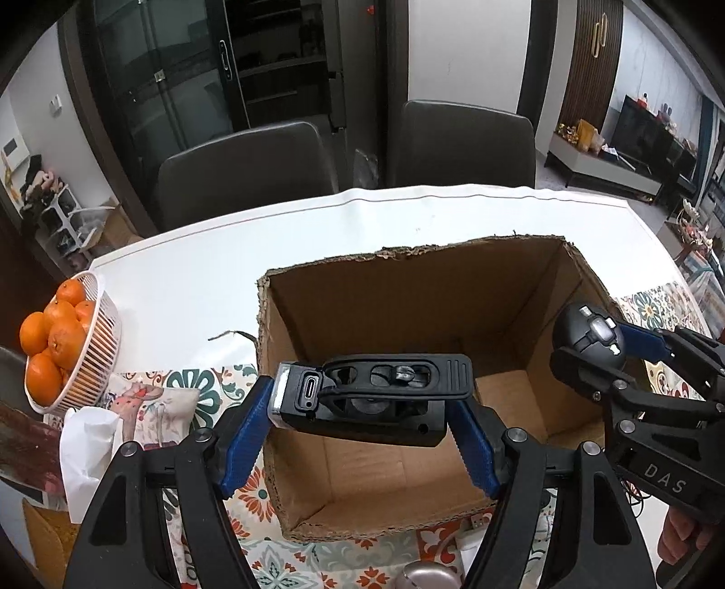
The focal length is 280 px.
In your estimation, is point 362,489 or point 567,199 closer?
point 362,489

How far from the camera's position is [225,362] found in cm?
28.9

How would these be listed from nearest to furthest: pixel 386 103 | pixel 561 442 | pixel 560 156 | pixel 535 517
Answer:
1. pixel 535 517
2. pixel 561 442
3. pixel 386 103
4. pixel 560 156

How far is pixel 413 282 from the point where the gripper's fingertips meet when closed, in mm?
82

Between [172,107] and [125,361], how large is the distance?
1.27 meters

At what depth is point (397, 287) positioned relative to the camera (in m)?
0.18

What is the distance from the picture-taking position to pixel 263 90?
1045 mm

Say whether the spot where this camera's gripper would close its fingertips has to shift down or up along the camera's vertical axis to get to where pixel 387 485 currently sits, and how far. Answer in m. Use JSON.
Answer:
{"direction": "down", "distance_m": 0.122}

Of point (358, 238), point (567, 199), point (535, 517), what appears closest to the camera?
point (535, 517)

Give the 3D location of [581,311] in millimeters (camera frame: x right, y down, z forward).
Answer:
(124, 2, 119)

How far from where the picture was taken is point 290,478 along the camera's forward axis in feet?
0.38

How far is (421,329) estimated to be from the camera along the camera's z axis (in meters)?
0.24

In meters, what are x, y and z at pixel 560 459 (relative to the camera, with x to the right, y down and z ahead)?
(0.062, 0.047, 0.060)

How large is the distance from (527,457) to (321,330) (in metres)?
0.17

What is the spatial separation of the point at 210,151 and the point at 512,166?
69.4cm

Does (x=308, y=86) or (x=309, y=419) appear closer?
(x=309, y=419)

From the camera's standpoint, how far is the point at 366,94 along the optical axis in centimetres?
107.5

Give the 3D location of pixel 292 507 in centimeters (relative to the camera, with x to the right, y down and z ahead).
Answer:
(-3.1, 9.2, 10.2)

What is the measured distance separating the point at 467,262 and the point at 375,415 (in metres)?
0.12

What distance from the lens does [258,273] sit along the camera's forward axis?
1.181ft

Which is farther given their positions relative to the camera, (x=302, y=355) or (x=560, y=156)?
(x=560, y=156)

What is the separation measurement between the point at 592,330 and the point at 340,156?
1.60 meters

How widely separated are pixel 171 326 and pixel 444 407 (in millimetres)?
365

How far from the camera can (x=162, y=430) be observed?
7.91 inches

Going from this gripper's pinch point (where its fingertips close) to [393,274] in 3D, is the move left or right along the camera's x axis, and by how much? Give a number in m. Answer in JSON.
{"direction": "right", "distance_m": 0.022}

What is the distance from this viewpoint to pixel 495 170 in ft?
1.88

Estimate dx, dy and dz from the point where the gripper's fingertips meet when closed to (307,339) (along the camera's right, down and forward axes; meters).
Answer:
(-0.041, -0.010, 0.088)
